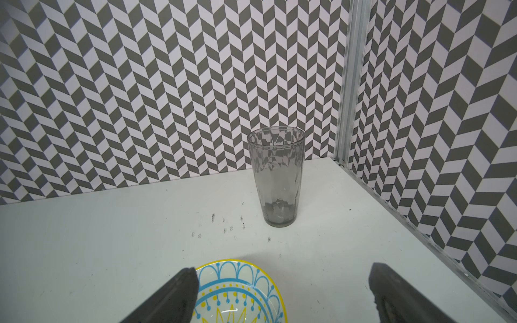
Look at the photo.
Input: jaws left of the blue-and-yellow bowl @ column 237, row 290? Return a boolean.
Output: false
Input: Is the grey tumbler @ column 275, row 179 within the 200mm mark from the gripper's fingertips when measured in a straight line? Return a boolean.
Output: true
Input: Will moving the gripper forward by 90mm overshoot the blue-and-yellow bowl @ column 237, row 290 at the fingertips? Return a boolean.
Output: true
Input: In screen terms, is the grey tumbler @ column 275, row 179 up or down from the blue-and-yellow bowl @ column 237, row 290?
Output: up
